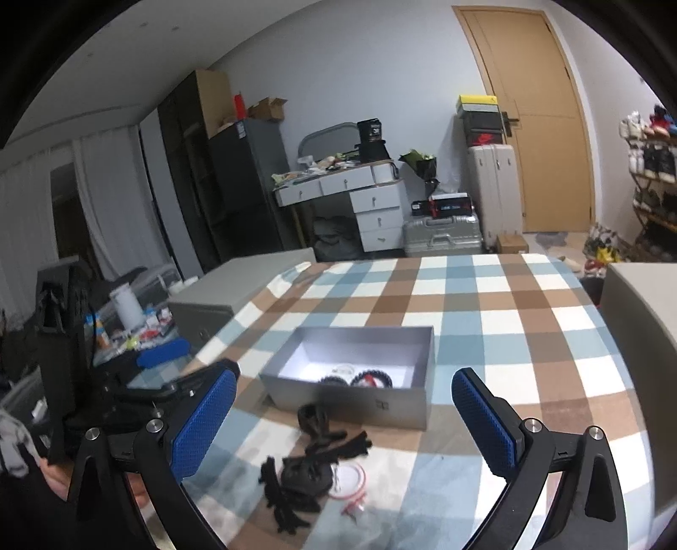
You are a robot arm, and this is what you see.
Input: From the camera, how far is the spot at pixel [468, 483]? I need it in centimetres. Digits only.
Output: 16
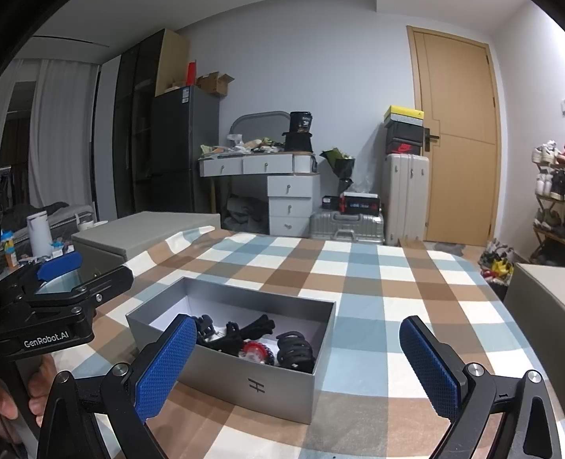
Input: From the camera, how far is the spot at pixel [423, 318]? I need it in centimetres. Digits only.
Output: 27
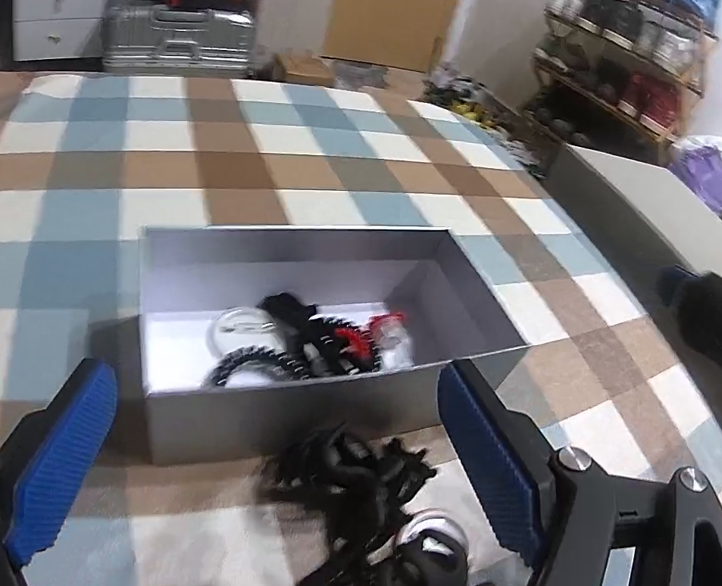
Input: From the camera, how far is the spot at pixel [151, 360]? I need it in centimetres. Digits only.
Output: 22
